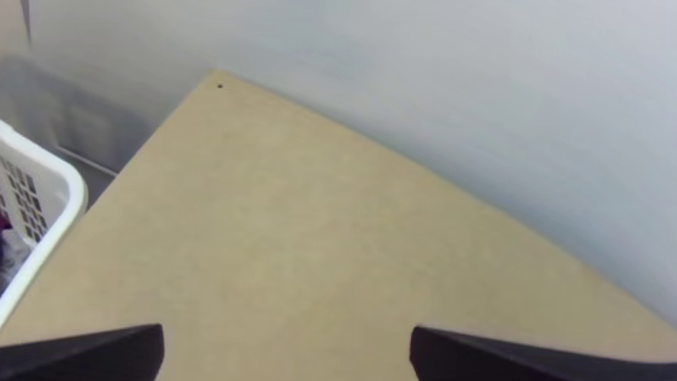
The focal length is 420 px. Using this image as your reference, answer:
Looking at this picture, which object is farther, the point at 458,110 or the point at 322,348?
the point at 458,110

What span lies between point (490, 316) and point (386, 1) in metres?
0.35

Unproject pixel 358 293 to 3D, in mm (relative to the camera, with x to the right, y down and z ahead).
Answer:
(20, 100, 404)

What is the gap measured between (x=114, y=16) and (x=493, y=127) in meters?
0.52

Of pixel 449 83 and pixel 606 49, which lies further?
pixel 449 83

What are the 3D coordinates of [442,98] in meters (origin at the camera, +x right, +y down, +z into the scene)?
(0.121, -0.107, 0.471)

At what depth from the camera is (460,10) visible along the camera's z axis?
386 mm

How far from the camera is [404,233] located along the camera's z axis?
462mm

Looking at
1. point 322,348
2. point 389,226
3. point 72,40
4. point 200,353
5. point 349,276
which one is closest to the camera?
point 200,353

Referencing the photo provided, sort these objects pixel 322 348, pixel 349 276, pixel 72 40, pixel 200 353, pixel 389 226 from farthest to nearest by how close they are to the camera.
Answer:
pixel 72 40, pixel 389 226, pixel 349 276, pixel 322 348, pixel 200 353

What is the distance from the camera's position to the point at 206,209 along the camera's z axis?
40.5 centimetres

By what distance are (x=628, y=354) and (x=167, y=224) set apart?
63.3cm

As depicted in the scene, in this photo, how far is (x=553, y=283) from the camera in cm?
49.3

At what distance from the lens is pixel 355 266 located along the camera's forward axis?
419 millimetres

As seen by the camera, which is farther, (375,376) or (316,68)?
(316,68)

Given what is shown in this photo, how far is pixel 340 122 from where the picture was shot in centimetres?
53.9

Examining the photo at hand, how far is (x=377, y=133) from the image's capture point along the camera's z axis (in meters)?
0.54

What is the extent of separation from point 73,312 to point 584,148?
0.57 meters

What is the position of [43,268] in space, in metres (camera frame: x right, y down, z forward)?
(-0.276, 0.068, 0.320)

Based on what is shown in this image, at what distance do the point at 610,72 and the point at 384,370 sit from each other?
388mm

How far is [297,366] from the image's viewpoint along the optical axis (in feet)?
1.13

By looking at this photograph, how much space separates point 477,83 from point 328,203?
0.703ft

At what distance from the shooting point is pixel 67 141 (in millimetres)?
774
